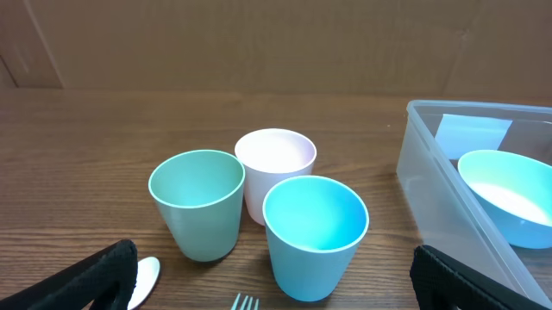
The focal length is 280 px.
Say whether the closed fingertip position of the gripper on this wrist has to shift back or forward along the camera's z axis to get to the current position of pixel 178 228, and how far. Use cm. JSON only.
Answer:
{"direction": "forward", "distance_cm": 12.8}

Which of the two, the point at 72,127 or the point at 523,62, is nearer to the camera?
the point at 72,127

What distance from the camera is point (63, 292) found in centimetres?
6.3

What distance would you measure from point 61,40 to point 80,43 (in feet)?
0.113

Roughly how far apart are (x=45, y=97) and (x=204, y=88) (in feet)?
1.022

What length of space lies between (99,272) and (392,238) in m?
0.278

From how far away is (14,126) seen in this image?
0.455m

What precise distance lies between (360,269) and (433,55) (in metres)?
0.483

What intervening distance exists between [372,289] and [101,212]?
290 mm

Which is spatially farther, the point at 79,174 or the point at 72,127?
the point at 72,127

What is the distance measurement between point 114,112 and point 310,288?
0.469 metres

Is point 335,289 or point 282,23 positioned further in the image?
point 282,23

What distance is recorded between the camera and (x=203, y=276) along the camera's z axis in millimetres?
249

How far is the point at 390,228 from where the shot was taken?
30.1 cm

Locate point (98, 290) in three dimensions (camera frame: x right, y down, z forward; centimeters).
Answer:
(-4.8, 3.6, 7.5)

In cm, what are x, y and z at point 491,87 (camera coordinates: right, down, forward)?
(45.8, -14.7, 59.2)

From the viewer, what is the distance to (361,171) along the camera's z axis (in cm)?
38.1

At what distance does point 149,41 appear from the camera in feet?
1.722

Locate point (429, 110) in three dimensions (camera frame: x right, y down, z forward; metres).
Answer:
(0.178, -0.053, 0.325)

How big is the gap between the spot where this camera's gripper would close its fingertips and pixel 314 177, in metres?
0.145

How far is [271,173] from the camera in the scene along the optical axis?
0.793 ft

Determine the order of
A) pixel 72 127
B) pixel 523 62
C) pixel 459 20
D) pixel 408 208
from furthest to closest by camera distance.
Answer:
pixel 523 62 → pixel 459 20 → pixel 72 127 → pixel 408 208

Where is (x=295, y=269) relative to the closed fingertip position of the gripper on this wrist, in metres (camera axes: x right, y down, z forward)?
(0.014, 0.047, 0.103)

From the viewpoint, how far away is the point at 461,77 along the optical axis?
57.7cm

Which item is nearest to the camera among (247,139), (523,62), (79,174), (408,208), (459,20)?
(247,139)

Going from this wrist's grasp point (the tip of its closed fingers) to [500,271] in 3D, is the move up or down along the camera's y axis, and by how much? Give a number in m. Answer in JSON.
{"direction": "down", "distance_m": 0.035}

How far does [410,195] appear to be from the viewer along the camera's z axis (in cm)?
32.9
